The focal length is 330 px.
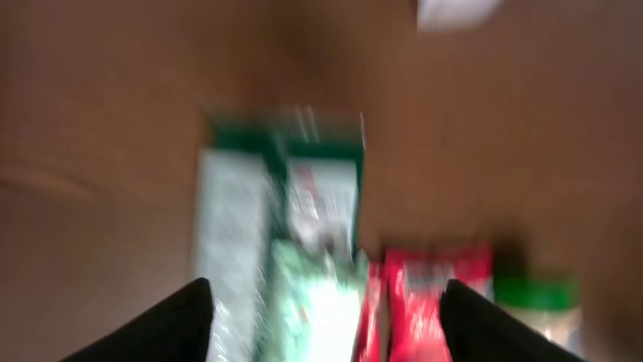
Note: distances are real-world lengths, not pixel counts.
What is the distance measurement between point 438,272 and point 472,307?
215mm

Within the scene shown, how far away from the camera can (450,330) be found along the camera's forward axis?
0.288 feet

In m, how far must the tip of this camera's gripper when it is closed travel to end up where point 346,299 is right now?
0.17

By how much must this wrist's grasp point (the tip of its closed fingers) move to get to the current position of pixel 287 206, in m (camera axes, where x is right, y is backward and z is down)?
(-0.029, -0.177, -0.013)

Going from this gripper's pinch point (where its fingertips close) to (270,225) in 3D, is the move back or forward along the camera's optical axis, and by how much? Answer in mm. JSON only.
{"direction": "forward", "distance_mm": 173}

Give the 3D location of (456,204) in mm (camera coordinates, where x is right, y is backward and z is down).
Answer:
(130, -320, 23)

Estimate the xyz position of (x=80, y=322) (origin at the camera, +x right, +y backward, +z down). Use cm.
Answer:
(-18.5, -24.6, 10.7)

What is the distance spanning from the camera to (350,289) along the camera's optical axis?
0.25 metres

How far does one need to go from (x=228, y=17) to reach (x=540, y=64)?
0.33 metres

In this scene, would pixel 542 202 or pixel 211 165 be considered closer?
pixel 211 165

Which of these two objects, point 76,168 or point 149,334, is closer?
point 149,334

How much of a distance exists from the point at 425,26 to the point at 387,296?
26.3 centimetres

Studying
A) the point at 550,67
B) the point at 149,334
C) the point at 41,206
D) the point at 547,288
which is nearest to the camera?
the point at 149,334

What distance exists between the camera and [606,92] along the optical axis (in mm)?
371

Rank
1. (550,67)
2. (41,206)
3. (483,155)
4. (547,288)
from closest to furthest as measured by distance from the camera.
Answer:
(41,206)
(547,288)
(483,155)
(550,67)

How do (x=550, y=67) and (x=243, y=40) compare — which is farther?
(x=550, y=67)

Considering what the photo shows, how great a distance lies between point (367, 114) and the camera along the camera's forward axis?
304 millimetres

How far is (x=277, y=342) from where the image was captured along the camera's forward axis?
24.6cm

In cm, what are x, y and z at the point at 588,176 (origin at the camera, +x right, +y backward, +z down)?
(29.4, -36.0, -0.6)

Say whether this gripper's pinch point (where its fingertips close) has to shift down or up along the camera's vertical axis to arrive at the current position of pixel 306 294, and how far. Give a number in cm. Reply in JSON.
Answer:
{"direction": "down", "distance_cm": 5.1}

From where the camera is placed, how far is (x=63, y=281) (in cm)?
24.4

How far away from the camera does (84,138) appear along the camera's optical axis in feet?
0.82

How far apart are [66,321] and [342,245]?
0.22m

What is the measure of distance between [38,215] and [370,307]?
269mm

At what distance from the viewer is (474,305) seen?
0.248ft

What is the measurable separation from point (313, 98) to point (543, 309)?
260 millimetres

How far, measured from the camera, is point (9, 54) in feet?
0.80
